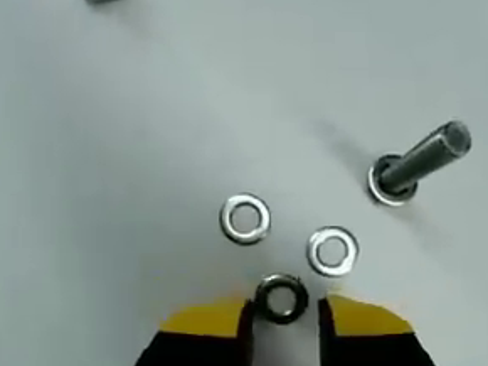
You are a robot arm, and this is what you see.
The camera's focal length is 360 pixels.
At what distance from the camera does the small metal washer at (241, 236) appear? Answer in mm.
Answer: ~131 millimetres.
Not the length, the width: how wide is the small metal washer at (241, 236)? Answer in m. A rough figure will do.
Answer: ~0.02 metres.
